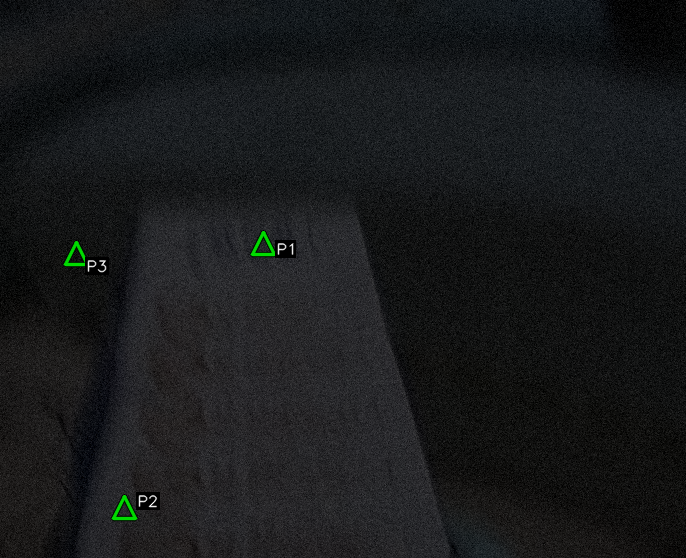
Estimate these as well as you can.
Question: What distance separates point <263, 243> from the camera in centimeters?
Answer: About 14.0 centimeters

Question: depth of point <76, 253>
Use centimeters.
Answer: About 114.4 centimeters

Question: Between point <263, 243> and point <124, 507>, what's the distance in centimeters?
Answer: About 7.1 centimeters

